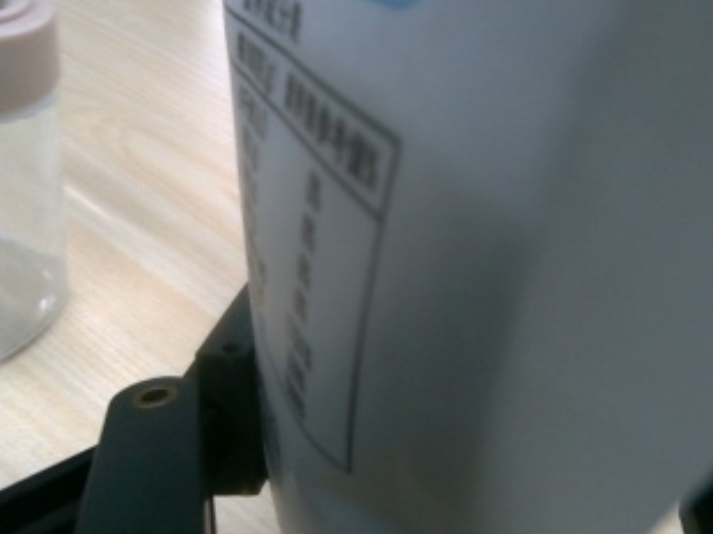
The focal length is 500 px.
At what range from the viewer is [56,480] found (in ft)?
0.219

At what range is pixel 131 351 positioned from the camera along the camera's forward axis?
6.38 inches

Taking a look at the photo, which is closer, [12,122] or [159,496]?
[159,496]

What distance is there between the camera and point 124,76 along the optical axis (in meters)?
0.316

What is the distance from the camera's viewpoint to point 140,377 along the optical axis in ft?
0.513

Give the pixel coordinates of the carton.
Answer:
[535, 223]

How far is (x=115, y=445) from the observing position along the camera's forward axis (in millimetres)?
62

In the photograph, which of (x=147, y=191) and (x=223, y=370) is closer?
(x=223, y=370)

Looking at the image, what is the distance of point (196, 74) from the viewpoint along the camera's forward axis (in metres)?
0.356

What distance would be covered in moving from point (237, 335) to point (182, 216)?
15.8 cm

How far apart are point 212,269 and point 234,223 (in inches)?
1.43

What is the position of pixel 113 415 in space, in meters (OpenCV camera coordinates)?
(-0.032, 0.020, 0.067)

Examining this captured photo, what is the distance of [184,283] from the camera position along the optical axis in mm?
194

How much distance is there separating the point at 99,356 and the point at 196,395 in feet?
0.336

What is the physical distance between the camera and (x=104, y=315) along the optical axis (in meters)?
0.170

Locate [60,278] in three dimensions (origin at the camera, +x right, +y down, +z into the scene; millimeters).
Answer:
(-92, 4, 159)

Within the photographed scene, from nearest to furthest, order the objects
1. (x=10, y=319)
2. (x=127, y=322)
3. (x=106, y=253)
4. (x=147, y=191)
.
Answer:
(x=10, y=319)
(x=127, y=322)
(x=106, y=253)
(x=147, y=191)

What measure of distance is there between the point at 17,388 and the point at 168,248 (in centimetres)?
8.0
